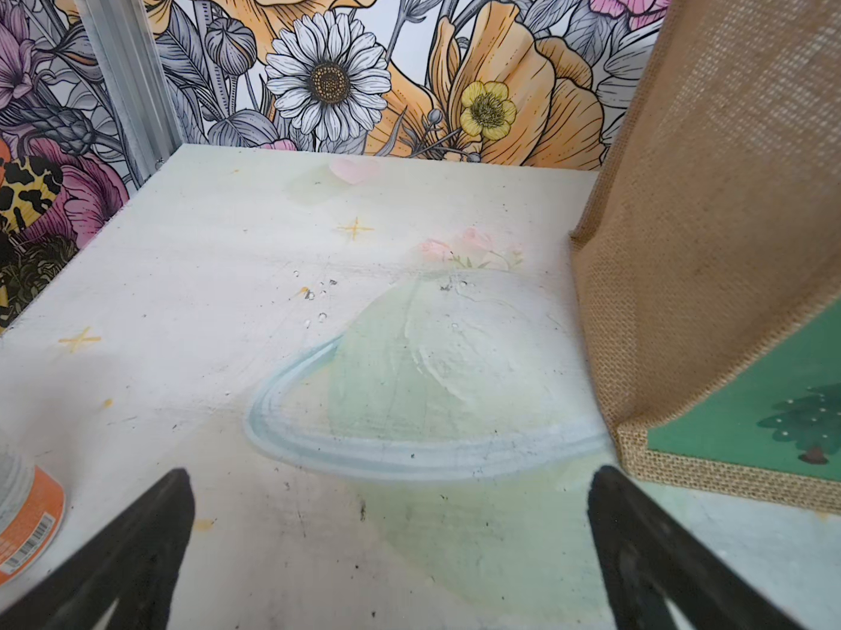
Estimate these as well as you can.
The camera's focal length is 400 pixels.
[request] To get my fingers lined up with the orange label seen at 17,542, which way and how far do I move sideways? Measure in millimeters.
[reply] 142 mm left.
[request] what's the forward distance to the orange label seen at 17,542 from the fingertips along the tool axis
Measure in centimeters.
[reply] 2.8 cm or so.
